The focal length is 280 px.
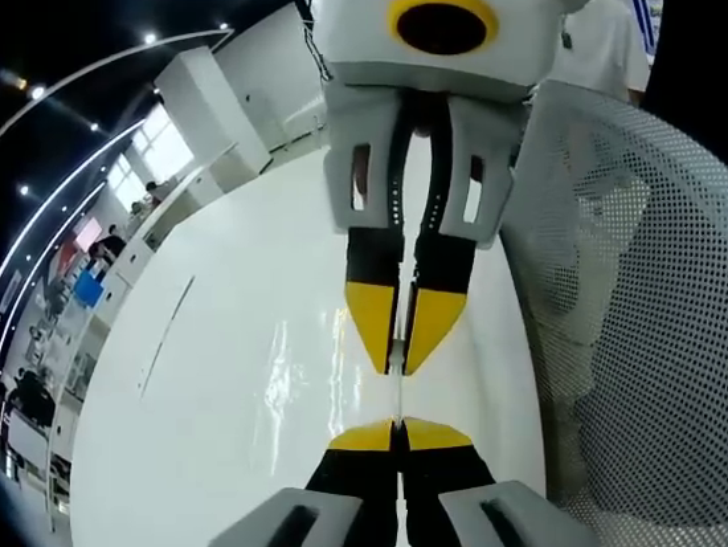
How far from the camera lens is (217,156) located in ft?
11.348

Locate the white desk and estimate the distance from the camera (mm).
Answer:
(228,407), 269 mm

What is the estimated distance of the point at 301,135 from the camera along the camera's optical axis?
15.185 ft

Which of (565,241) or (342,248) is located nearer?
(565,241)

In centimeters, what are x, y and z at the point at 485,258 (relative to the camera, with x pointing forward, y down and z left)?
(26.4, -1.6, -12.1)

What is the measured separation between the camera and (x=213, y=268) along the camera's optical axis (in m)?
0.530

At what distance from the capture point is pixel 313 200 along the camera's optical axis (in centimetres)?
52.4

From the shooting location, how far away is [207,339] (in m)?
0.371

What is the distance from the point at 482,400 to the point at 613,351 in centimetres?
10.3

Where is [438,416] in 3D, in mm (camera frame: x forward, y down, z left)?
(183, 106, -54)

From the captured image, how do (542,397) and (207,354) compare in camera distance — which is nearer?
(542,397)

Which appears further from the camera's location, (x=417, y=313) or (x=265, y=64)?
(x=265, y=64)

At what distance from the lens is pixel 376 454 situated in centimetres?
7.6

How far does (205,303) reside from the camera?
0.443m

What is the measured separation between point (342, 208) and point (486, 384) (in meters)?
0.163

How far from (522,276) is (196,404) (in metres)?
0.417

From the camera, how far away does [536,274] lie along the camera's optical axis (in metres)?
0.223

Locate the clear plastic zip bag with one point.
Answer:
(396, 391)

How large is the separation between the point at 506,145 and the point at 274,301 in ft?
1.075
